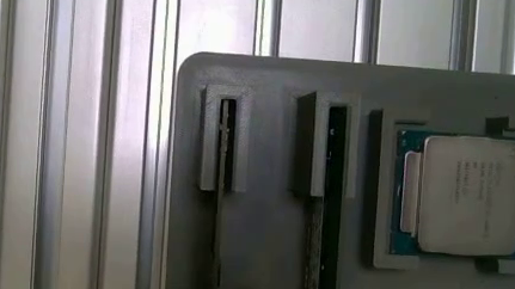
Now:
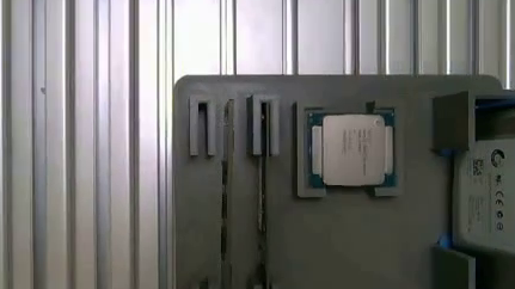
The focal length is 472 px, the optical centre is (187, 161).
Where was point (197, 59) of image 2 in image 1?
[218, 27]
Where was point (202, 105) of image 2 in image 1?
[227, 103]
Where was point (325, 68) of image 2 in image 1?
[421, 58]
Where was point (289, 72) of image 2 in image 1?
[364, 60]
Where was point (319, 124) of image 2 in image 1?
[417, 150]
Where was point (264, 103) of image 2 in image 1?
[337, 108]
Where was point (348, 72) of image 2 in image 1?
[454, 67]
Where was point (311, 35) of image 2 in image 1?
[402, 3]
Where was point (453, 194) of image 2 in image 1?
out of view
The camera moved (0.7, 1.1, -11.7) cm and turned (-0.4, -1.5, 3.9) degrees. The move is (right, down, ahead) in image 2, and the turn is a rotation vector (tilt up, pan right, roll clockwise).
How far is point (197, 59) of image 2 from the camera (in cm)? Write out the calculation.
Same point in image 1: (218, 27)
Lens distortion: small
With the camera's turn undone = (218, 27) rotated by (0.4, 1.5, -3.9) degrees = (221, 21)
Disparity in y = 21 − 59 = -38 px
Pixels from centre = 21 − 161 = -140 px
Depth = (focal length × move down − pixels from centre × move ahead) / disparity = (472 × 1.1 − (-140) × (-11.7)) / (-38) = (519.2 − 1638) / (-38) = -1118.8 / (-38) = 29.4 cm
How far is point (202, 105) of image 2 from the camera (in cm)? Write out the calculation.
Same point in image 1: (227, 103)
Lens distortion: small
With the camera's turn undone = (227, 103) rotated by (0.4, 1.5, -3.9) degrees = (235, 96)
Disparity in x = 235 − 202 = 33 px
Pixels from centre = 235 − 187 = 48 px
Depth = (focal length × move right − pixels from centre × move ahead) / disparity = (472 × 0.7 − 48 × (-11.7)) / 33 = (330.4 − (-561.6)) / 33 = 892 / 33 = 27.0 cm
